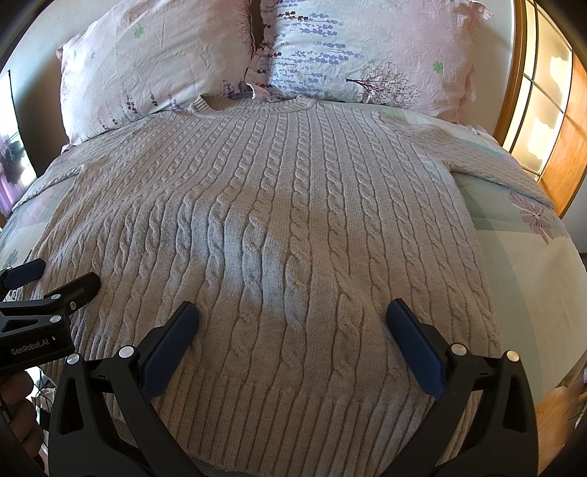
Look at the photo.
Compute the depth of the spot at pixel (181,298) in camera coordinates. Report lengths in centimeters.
Close to 10.6 cm.
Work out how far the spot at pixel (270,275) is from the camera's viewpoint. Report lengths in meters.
Estimated at 0.104 m.
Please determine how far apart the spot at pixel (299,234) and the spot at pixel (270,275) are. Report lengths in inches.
Just about 1.1 in.
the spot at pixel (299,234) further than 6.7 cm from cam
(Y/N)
Y
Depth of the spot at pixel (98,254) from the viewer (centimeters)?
I'd say 12.4 cm.
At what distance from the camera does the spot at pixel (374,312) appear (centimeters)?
9.7 cm or so.
